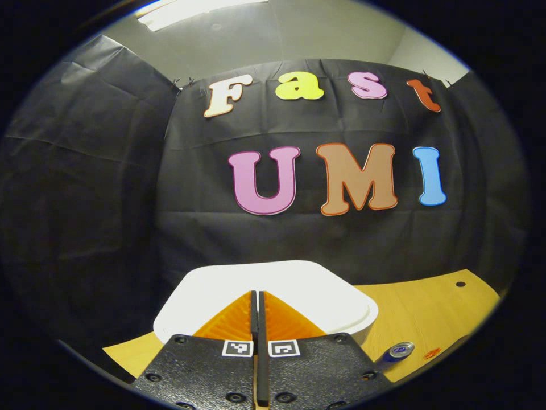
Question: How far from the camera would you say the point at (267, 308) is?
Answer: approximately 0.113 m

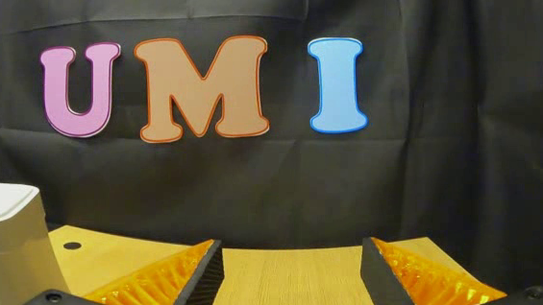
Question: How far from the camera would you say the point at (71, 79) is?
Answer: approximately 0.777 m

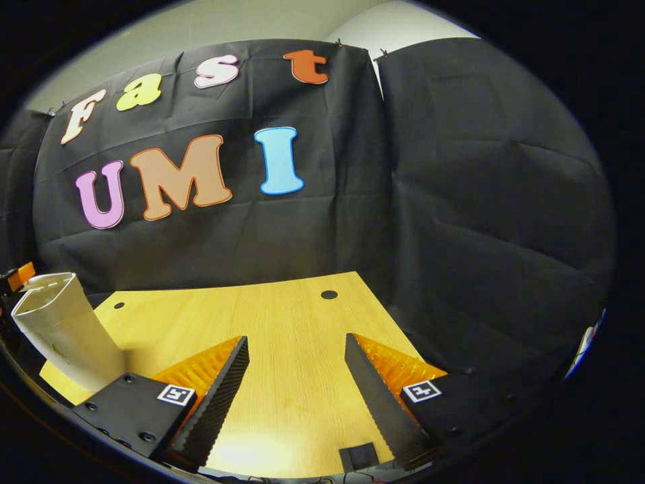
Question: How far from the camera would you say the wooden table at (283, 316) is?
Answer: approximately 0.609 m

